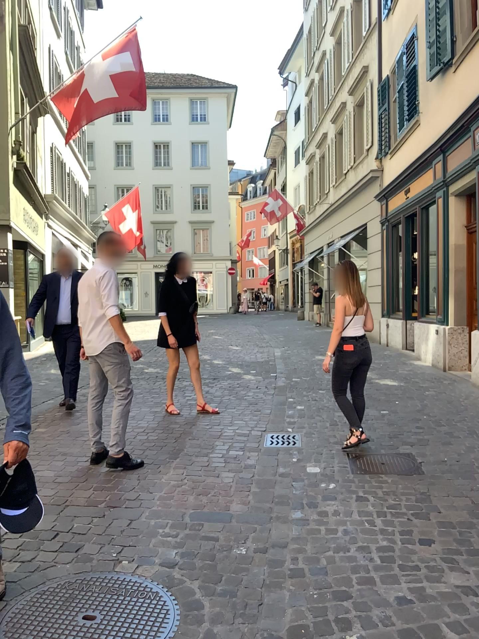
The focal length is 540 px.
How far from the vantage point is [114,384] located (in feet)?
13.1

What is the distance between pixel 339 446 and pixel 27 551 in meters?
2.60

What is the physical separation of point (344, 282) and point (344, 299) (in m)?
0.15

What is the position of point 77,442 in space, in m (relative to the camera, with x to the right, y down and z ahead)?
(-1.40, 1.07, 4.60)

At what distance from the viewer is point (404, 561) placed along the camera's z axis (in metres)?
2.57

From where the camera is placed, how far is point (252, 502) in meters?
3.35

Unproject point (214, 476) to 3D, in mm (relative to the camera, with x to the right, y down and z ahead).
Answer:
(-183, 1121, 3771)

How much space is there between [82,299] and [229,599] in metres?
2.40

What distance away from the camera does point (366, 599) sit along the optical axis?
2275mm

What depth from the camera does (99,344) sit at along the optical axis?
13.1 feet

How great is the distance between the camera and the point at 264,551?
272 centimetres

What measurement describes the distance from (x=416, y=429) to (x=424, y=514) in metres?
1.73

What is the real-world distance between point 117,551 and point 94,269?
2.00m

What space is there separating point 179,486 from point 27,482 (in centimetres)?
186

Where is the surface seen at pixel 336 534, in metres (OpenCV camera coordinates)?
(0.52, 1.17, 2.89)

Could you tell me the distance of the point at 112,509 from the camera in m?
3.23

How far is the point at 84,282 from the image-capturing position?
3.91 m

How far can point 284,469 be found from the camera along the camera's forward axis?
3936 millimetres
